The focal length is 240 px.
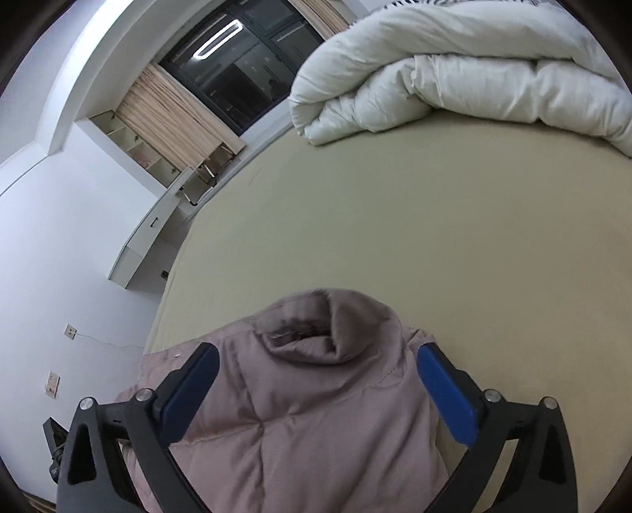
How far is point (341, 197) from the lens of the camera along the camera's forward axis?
39.8 cm

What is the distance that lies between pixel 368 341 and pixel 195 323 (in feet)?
1.415

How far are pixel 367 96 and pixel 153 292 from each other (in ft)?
6.973

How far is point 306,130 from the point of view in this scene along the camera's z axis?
0.633 m

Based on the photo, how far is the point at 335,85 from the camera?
0.441 m

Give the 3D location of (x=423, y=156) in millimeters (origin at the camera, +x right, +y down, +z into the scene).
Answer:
(167, -184, 323)

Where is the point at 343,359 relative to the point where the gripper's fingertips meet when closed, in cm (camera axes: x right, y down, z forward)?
(2.0, 3.3, 5.8)

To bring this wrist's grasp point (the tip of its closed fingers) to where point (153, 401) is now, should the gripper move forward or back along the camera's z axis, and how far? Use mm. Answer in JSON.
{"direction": "back", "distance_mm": 70}

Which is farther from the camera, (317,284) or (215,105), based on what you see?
(215,105)

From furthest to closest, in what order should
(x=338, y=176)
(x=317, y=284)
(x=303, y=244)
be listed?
(x=338, y=176)
(x=303, y=244)
(x=317, y=284)

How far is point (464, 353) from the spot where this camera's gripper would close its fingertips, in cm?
11.4

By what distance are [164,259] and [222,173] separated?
1018 mm

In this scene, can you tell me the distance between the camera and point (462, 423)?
5.9 centimetres

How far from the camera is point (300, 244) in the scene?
1.283ft

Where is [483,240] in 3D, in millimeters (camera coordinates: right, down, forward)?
(160, -32, 192)

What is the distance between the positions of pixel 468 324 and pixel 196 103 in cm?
282.6

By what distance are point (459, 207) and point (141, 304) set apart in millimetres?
2141

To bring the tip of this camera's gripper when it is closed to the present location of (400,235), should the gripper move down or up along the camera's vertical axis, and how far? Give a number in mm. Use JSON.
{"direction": "up", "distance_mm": 80}

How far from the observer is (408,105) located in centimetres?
36.4

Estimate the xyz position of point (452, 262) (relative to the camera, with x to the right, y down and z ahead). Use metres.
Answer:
(0.128, -0.010, 0.204)

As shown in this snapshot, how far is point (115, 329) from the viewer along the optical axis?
130.3 centimetres

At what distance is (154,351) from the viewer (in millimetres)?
583

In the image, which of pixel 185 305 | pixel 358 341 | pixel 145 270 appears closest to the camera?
pixel 358 341

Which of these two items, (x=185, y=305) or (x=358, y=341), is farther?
(x=185, y=305)

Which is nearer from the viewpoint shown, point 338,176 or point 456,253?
point 456,253

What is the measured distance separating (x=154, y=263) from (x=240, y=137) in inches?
63.45

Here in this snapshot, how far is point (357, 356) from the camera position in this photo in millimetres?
189
